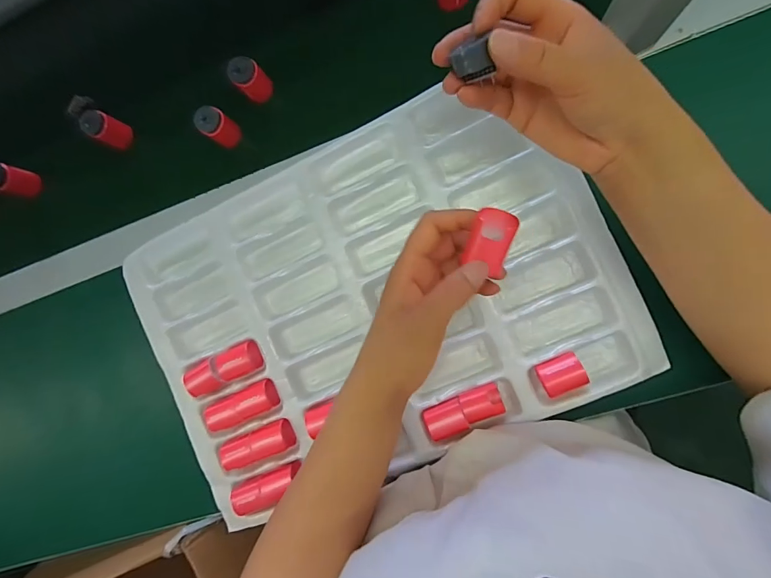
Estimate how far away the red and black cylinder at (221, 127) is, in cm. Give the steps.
Edge pixels: (196, 110), (239, 143)
Actual size ≈ 5.7 cm
Size in pixels = √((239 - 196)² + (143 - 110)²) = 54 px
Focal length ≈ 390 px
Distance = focal length × actual size / size in pixels = 390 × 5.7 / 54 = 41.2 cm
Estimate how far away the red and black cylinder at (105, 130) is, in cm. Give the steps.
Edge pixels: (79, 117), (132, 143)
Actual size ≈ 6.7 cm
Size in pixels = √((132 - 79)² + (143 - 117)²) = 59 px
Distance = focal length × actual size / size in pixels = 390 × 6.7 / 59 = 44.3 cm
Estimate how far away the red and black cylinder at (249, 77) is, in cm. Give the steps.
Edge pixels: (230, 59), (270, 99)
Actual size ≈ 5.8 cm
Size in pixels = √((270 - 230)² + (99 - 59)²) = 57 px
Distance = focal length × actual size / size in pixels = 390 × 5.8 / 57 = 39.7 cm
